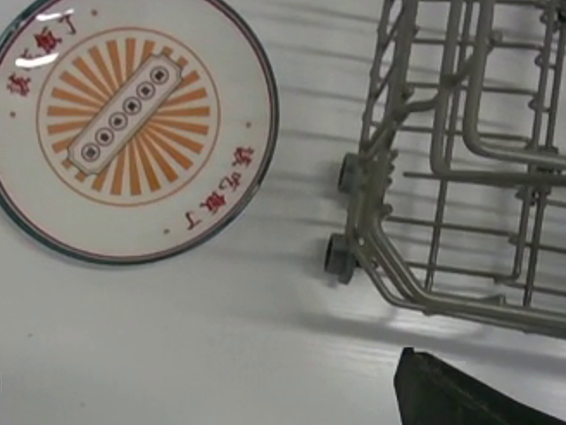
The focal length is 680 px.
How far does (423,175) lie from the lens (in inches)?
17.25

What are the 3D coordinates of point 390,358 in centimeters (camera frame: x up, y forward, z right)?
(-9.5, 44.0, 7.0)

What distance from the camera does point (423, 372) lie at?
5.08 inches

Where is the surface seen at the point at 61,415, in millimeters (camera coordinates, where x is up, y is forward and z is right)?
(-131, 417, -144)

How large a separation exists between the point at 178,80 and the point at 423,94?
164 mm

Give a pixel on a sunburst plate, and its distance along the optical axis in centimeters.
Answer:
[126, 118], 45.2 centimeters

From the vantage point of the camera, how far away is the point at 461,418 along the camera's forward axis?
4.29 inches

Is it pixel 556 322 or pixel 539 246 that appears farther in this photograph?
pixel 539 246

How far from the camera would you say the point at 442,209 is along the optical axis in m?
0.45

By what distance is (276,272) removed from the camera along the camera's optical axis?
447 mm

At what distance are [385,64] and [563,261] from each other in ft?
0.57

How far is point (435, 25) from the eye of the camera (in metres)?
0.48

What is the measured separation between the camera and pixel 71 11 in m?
0.45

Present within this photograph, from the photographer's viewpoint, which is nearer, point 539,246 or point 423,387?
point 423,387

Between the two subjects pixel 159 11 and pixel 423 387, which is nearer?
pixel 423 387

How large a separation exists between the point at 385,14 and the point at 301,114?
82mm

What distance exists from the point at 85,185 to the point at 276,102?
0.449ft

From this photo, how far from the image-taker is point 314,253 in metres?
0.45

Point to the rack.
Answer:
(477, 158)
